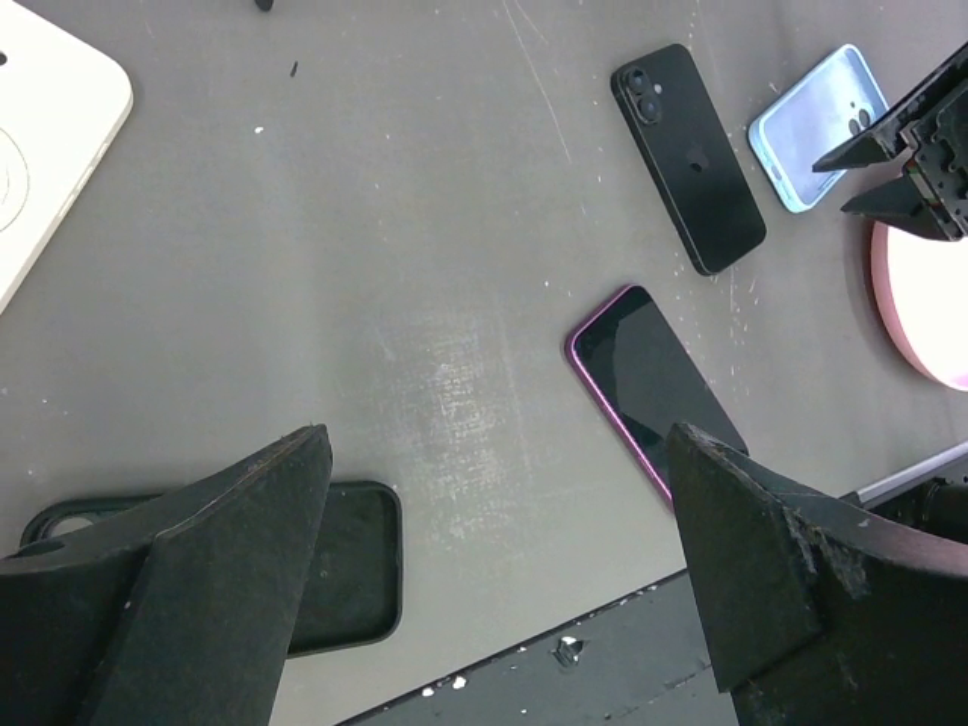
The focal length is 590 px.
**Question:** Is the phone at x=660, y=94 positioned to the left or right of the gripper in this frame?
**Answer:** Right

